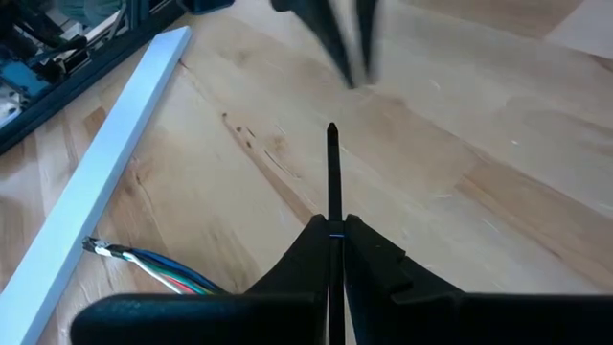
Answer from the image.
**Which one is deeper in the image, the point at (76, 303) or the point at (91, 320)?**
point at (76, 303)

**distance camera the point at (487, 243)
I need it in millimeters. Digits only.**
143

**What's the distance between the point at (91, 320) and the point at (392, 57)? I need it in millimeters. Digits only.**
237

